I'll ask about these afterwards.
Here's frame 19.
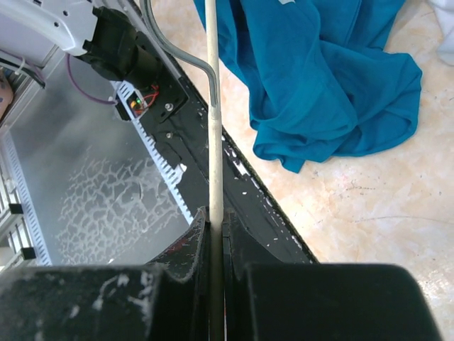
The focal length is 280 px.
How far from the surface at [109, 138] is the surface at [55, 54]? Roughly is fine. 317 millimetres
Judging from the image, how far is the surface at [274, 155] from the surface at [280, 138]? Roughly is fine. 31 millimetres
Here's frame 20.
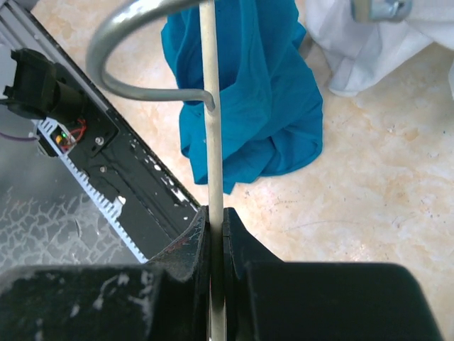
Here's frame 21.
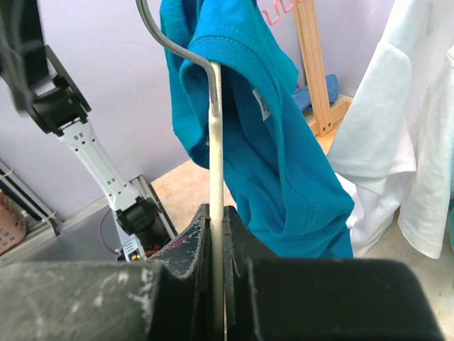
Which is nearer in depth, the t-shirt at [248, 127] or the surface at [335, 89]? The t-shirt at [248, 127]
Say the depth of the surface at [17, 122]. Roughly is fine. 700 millimetres
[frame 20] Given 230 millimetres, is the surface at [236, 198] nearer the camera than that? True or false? False
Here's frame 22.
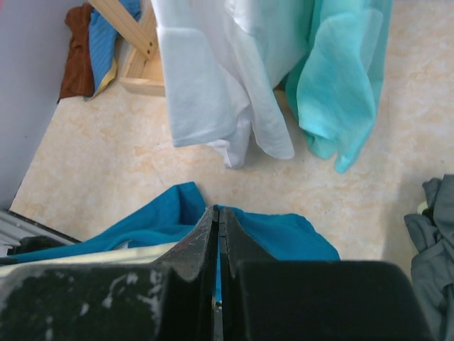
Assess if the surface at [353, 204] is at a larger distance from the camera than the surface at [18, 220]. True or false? False
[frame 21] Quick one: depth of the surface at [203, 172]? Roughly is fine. 856 millimetres
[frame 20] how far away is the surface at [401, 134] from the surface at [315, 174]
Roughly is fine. 124 millimetres
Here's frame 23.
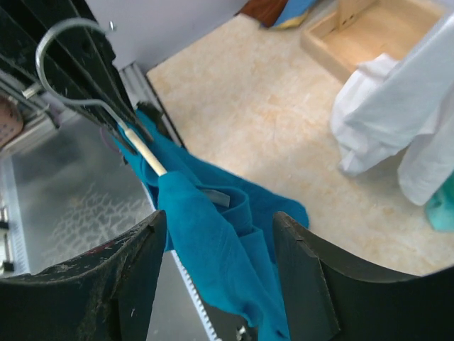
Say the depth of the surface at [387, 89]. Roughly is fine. 255 millimetres
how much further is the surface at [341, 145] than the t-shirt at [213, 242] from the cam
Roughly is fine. 413 millimetres
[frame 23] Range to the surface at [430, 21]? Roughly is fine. 621 millimetres
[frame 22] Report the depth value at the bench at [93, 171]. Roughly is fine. 691 millimetres
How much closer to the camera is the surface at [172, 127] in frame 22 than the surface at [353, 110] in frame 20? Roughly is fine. 104 millimetres
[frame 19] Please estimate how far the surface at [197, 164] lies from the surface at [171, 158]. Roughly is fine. 53 millimetres
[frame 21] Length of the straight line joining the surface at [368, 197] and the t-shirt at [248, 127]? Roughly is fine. 317 millimetres
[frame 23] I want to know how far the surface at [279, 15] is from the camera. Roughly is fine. 747 millimetres
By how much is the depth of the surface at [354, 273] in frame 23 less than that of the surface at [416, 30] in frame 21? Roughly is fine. 182 millimetres
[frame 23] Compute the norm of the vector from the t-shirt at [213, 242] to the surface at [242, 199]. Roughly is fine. 64 millimetres
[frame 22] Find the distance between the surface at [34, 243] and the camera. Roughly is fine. 571 millimetres
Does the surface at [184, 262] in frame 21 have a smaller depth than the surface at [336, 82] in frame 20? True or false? True
